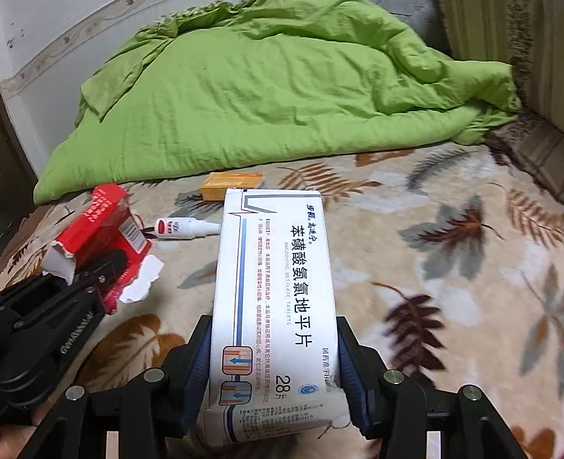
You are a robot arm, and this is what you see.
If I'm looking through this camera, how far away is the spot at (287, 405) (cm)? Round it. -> about 8 centimetres
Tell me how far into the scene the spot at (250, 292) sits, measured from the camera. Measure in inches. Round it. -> about 4 inches
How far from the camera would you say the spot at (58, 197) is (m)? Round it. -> about 0.56 metres
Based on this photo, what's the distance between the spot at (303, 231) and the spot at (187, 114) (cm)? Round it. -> about 51 centimetres
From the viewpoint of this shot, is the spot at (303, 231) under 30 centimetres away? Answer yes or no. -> yes
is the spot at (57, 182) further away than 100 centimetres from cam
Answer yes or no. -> no
